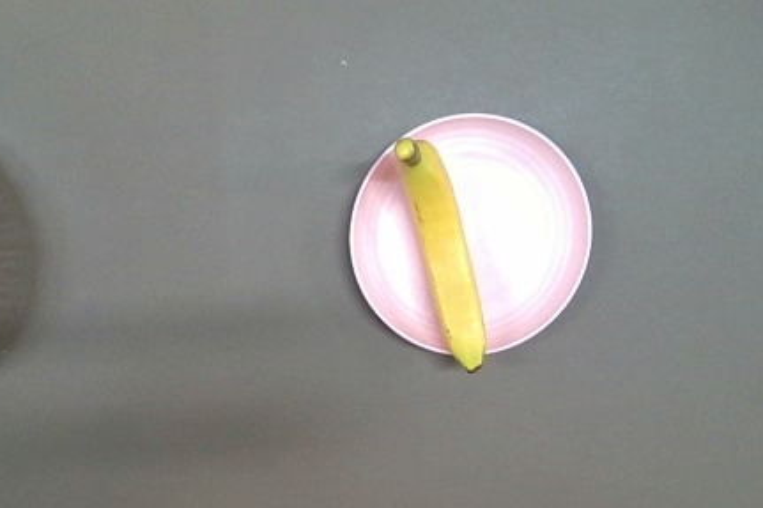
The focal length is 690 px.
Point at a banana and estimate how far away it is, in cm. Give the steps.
Pixel: (423, 170)
Endpoints: (416, 140), (477, 369)
Apparent size = sqrt((477 - 416)^2 + (369 - 140)^2) = 237 px
True size: about 18.9 cm
Depth = focal length * true size / apparent size = 690 * 18.9 / 237 = 55.0 cm
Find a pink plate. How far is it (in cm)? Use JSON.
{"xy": [521, 197], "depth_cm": 56.8}
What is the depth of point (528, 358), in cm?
59.9
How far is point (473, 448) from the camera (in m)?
0.618
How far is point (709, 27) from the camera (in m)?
0.542
